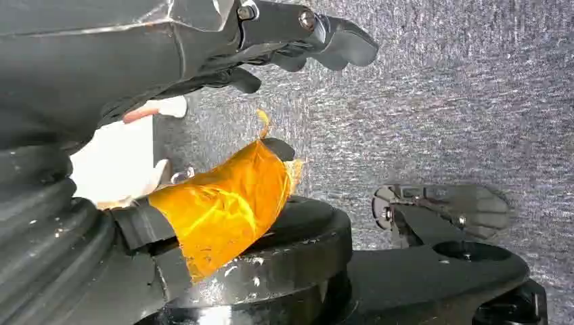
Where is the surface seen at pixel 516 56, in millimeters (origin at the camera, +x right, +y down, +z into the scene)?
(345, -165, 440)

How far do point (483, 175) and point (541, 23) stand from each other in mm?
236

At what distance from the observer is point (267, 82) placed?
0.78 m

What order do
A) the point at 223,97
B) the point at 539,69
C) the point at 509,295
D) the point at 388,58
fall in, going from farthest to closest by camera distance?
1. the point at 223,97
2. the point at 388,58
3. the point at 539,69
4. the point at 509,295

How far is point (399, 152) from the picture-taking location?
560 mm

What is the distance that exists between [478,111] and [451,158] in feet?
0.29

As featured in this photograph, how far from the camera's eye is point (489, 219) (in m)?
0.47

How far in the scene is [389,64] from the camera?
0.56 metres

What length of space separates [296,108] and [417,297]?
2.045 ft

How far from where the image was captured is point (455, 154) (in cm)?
49.8

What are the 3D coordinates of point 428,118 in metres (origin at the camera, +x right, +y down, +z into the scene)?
(0.248, -0.082, 0.523)

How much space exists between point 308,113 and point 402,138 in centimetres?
23.1

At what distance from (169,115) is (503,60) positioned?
102.6 cm

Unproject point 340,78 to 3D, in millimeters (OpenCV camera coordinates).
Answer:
(107, -188, 635)

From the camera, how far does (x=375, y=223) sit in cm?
59.7

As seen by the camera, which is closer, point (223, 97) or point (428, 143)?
point (428, 143)

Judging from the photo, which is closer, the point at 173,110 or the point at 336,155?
the point at 336,155

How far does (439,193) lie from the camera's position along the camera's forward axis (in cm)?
51.4

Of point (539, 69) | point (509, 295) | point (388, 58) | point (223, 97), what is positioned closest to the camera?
point (509, 295)

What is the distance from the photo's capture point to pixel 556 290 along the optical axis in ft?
1.40

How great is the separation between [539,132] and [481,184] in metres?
0.11

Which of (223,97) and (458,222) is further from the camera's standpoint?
(223,97)

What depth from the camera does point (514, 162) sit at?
0.45m
